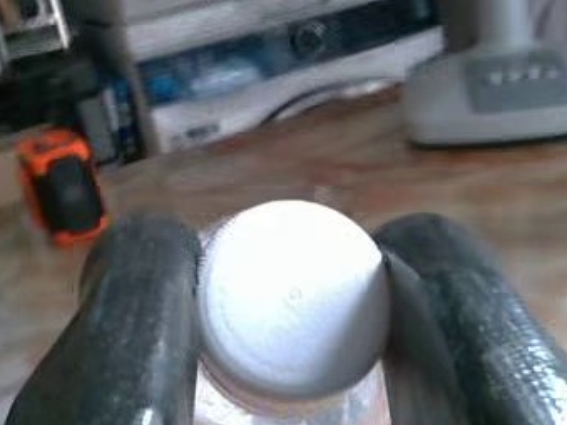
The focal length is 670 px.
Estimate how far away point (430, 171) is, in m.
0.626
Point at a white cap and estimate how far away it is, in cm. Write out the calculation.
Position in the image: (291, 291)
Edges: (293, 201), (293, 399)
Size in the image = 399 - 201 = 198 px
Physical size ≈ 2.8 cm
Depth = focal length * physical size / size in the image = 670 * 2.8 / 198 = 9.5 cm
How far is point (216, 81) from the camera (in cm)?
101.1
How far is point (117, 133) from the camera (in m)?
1.035
